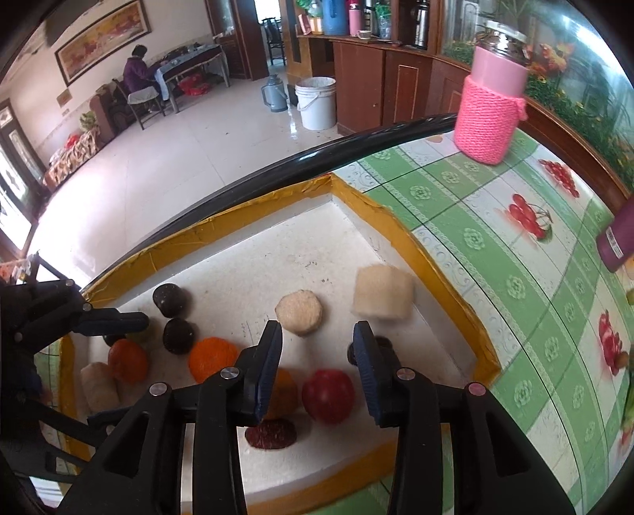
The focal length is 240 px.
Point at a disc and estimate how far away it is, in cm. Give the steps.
Position in the image: (298, 311)
Edges: (290, 293), (311, 333)
Apparent span = √((311 - 290)² + (333 - 293)²) = 45 px
Real span ≈ 2.8 cm
Distance from the camera = focal length · real span / apparent span = 240 · 2.8 / 45 = 14.9 cm
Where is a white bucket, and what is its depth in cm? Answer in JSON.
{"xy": [316, 102], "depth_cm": 142.4}
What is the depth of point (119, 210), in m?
1.466
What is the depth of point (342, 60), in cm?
104.6
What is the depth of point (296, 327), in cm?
14.3
